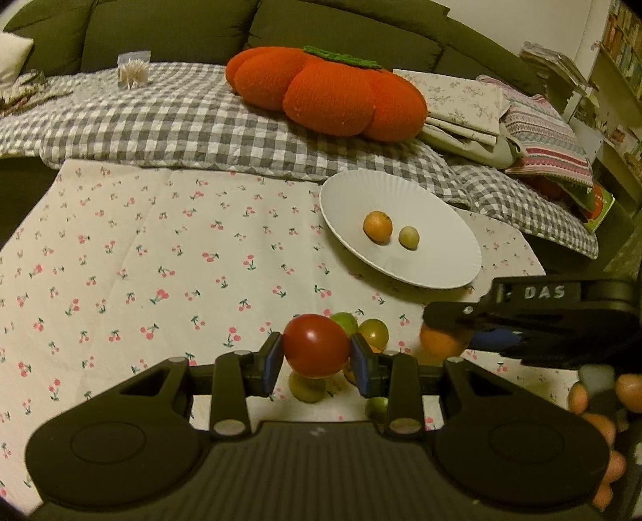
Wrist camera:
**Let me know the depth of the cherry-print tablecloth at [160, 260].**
0.263 metres

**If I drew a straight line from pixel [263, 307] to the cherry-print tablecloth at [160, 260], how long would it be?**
0.114 metres

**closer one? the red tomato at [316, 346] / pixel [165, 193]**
the red tomato at [316, 346]

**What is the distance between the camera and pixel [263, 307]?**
0.255 metres

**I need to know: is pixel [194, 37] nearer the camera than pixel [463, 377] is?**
no

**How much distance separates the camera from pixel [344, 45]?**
0.691 metres

